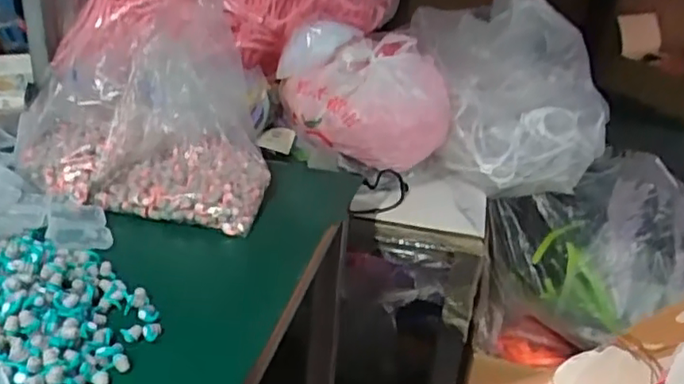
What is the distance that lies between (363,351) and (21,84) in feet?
3.701

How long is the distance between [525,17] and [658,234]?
0.395 m

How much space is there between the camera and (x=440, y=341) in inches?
38.25

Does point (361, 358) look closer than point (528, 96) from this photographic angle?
No

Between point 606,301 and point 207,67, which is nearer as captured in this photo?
point 207,67

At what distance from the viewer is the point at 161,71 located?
73.0 centimetres

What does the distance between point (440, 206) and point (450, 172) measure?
7.1 cm

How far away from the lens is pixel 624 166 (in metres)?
0.991

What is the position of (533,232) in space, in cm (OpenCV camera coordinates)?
(29.3, 6.1, 95.3)

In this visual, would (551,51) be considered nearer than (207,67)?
No

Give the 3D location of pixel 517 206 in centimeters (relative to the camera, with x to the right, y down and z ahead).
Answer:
(26.8, 2.2, 95.2)

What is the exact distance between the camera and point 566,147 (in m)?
0.976

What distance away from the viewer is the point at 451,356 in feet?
3.154

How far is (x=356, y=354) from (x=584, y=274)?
2.970 feet

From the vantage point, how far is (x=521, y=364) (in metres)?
1.014

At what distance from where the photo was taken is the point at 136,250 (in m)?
0.720

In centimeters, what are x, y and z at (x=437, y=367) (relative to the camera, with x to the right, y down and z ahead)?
(15.0, 27.6, 98.0)

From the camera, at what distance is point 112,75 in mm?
812

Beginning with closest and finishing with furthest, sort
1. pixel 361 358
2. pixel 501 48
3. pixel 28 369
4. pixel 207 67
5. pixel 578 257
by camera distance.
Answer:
pixel 28 369 < pixel 207 67 < pixel 578 257 < pixel 501 48 < pixel 361 358

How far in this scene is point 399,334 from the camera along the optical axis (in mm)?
1728

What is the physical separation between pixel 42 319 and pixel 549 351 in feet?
2.649

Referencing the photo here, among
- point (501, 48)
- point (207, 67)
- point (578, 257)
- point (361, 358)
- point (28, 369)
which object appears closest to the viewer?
point (28, 369)

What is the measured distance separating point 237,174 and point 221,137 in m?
0.055
